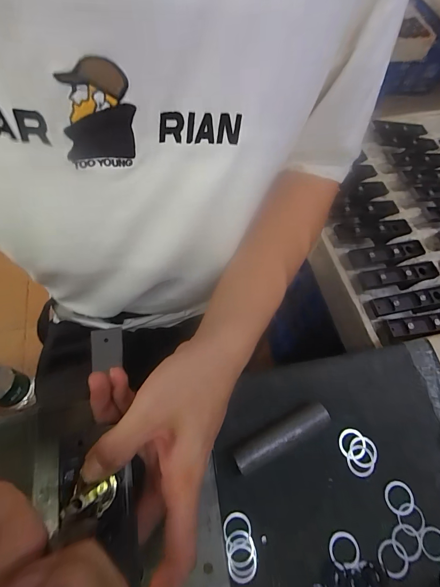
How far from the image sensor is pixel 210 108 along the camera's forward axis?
195 millimetres

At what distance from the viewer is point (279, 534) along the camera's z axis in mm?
270

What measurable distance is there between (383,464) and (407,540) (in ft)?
0.191

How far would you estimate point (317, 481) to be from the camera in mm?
285

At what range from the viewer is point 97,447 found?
0.687ft

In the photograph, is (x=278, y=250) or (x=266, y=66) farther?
(x=278, y=250)

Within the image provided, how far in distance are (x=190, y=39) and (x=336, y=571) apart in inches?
15.35

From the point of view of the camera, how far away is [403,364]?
336 millimetres

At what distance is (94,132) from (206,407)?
7.12 inches

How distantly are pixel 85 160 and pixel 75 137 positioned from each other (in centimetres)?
1.5

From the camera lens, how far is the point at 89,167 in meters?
0.198

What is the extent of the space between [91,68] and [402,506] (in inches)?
15.67

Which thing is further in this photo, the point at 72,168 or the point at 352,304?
the point at 352,304

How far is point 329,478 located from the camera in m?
0.289

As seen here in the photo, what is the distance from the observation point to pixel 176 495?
0.196m

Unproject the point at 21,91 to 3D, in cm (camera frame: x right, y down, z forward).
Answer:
(-9.9, -10.0, 15.8)

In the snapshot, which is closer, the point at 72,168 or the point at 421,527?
the point at 72,168

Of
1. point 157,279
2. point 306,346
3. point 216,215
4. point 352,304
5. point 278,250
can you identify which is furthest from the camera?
point 306,346

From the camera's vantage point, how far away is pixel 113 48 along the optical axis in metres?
0.157

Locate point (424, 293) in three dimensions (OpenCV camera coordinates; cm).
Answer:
(34.0, 0.0, 52.9)

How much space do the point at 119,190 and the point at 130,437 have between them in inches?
6.41

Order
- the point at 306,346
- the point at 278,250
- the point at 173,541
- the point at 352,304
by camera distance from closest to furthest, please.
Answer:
the point at 173,541, the point at 278,250, the point at 352,304, the point at 306,346

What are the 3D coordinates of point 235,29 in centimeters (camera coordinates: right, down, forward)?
(0.9, -14.3, 17.3)
